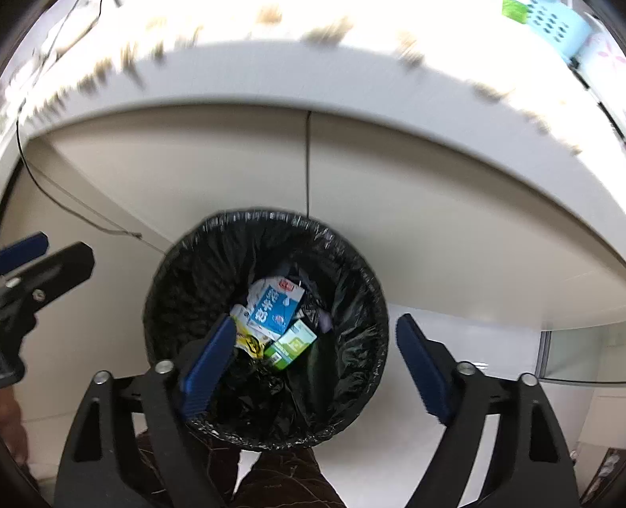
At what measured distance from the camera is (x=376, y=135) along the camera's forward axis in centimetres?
12.6

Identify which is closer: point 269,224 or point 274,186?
point 274,186

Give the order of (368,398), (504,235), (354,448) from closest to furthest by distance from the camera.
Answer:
(504,235) → (368,398) → (354,448)

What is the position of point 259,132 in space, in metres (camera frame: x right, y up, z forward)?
(-0.036, 0.082, 0.148)

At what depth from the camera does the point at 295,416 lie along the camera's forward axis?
25.8 cm

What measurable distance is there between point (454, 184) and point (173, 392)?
187 millimetres

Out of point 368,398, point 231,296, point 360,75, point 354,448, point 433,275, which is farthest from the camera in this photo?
point 354,448

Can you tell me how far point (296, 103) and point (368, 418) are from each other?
0.919m

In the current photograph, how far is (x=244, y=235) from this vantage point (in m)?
0.288

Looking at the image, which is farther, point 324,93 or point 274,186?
point 274,186

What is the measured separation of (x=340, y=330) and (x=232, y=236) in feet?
0.675

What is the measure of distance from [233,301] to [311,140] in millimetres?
349

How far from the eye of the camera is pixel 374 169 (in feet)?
0.513

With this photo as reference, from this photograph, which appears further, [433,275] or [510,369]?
[510,369]

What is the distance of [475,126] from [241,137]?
0.481 ft

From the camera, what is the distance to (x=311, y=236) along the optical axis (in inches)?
10.35

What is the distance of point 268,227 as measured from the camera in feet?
0.903

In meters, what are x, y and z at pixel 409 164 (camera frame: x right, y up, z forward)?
(0.061, 0.057, 0.139)

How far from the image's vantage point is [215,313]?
1.226ft

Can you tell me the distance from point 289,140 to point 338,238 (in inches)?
5.05

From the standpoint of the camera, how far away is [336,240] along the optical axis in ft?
0.840

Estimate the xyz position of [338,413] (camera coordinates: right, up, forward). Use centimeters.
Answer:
(2.8, -17.6, 22.8)

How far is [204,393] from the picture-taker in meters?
0.074
